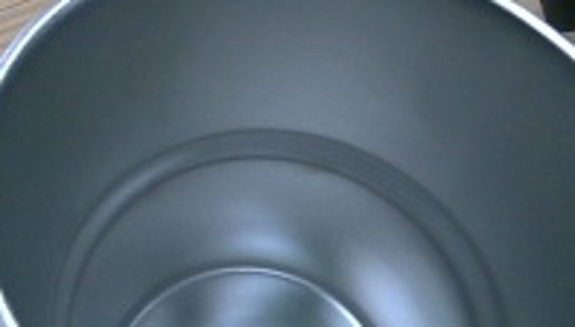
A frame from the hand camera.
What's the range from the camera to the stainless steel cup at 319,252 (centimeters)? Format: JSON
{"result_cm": 12.4}

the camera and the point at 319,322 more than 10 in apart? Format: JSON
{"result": false}

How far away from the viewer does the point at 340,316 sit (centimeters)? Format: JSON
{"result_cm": 12.5}

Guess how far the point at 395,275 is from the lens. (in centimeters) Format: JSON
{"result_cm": 11.7}

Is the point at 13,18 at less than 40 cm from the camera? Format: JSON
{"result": true}

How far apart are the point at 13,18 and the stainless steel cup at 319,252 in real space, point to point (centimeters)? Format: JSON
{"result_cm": 13.0}

